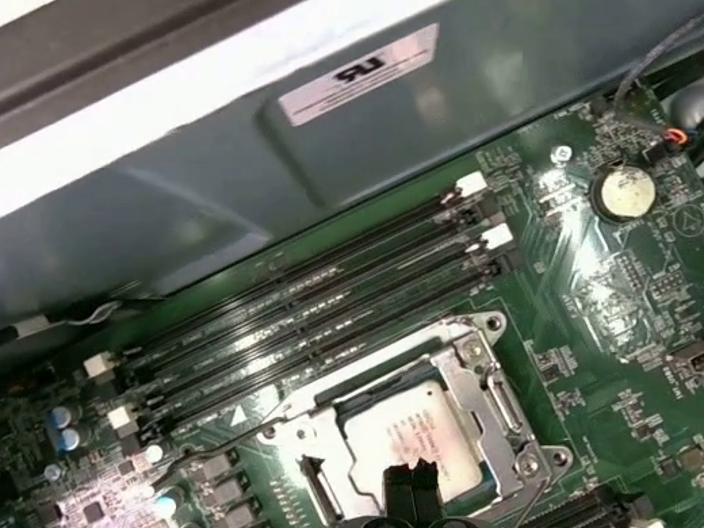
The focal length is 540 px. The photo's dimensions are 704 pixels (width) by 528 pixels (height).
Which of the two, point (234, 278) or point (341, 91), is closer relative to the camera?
point (341, 91)

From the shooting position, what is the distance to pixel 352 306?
20.2 centimetres

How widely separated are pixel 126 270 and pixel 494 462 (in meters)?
0.14

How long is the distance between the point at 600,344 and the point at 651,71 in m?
0.11

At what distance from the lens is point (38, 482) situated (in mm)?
208

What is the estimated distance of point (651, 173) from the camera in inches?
7.88

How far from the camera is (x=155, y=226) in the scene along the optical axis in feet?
0.43

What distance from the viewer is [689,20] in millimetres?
164

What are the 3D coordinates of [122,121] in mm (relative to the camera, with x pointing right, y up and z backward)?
(-25, 16, -59)

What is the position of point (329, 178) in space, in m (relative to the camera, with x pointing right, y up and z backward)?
(-0.006, 0.025, -0.158)

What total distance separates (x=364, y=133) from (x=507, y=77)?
0.04m

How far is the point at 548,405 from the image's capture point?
0.20m

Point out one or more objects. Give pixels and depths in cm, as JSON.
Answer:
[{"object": "cpu", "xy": [405, 437], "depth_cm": 19.3}]

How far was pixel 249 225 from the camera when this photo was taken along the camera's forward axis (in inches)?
6.79

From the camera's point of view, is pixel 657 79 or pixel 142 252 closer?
pixel 142 252

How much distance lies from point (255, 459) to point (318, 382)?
0.04 meters

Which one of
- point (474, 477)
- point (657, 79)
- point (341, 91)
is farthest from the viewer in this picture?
point (657, 79)

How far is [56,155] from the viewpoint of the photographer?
5.9cm
